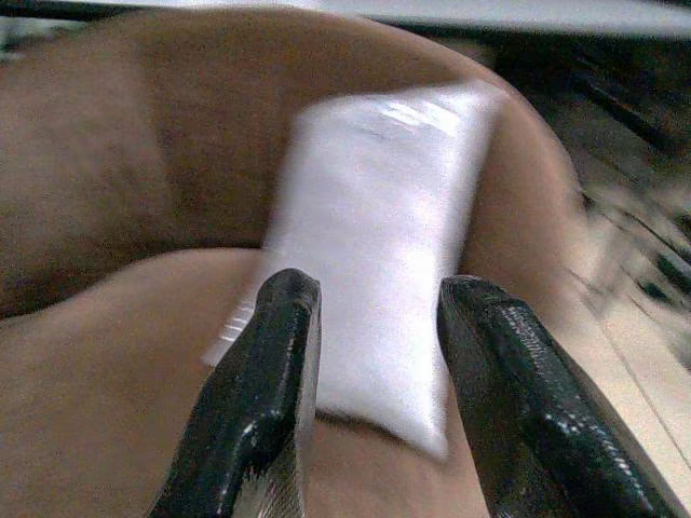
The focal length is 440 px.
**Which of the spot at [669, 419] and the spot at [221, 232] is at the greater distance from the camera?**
Between the spot at [669, 419] and the spot at [221, 232], the more distant from the lens is the spot at [669, 419].

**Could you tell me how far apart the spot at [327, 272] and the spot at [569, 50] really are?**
The spot at [327, 272] and the spot at [569, 50] sit about 77.9 cm from each other.

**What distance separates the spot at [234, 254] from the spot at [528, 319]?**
A string stretched from the spot at [234, 254] to the spot at [528, 319] would measure 74.2 cm.

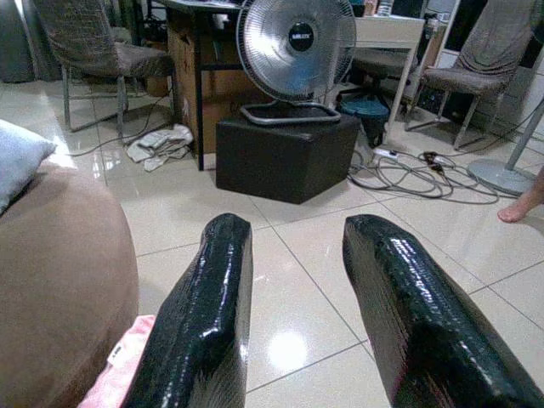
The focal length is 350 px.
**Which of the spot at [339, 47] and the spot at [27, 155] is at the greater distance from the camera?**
Between the spot at [339, 47] and the spot at [27, 155], the more distant from the lens is the spot at [339, 47].

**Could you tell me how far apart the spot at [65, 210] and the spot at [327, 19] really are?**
The spot at [65, 210] and the spot at [327, 19] sit about 110.0 cm from each other.

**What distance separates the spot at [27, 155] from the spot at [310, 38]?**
A string stretched from the spot at [27, 155] to the spot at [310, 38] would measure 97.2 cm.

